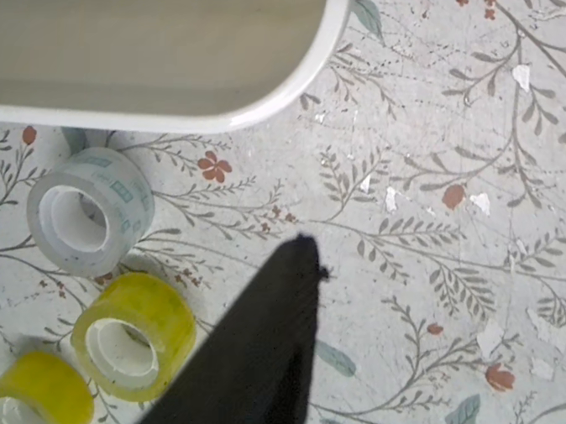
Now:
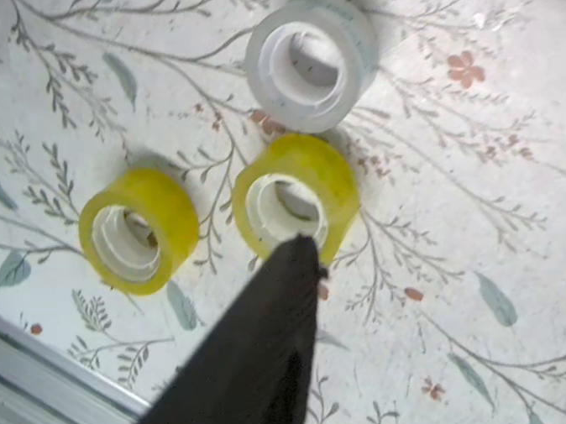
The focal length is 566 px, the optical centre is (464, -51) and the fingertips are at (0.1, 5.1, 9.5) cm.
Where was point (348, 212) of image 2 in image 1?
[178, 329]
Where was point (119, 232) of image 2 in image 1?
[24, 419]
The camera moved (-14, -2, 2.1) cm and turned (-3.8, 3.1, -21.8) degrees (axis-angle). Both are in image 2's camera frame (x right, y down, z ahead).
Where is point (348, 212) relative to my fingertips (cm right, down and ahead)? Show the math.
In image 1: (178, 329)
Lens distortion: small
Corrected for the turn = (178, 329) rotated by (3.8, -3.1, 21.8) degrees = (34, 153)
Disparity in x = 34 - 348 = -314 px
Pixels from centre = 34 - 464 = -430 px
Depth = (focal length * move right - pixels from centre * move ahead) / disparity = (566 * (-14) - (-430) * 2.1) / (-314) = (-7924 - (-903)) / (-314) = -7021 / (-314) = 22.4 cm
Right of the camera: about -4.6 cm
Down from the camera: about 9.7 cm
Offset = (right, down, depth) - fingertips = (-4.6, 9.7, 22.4) - (0.1, 5.1, 9.5) = (-4.7, 4.6, 12.9) cm
Is that point where the fingertips would close? no
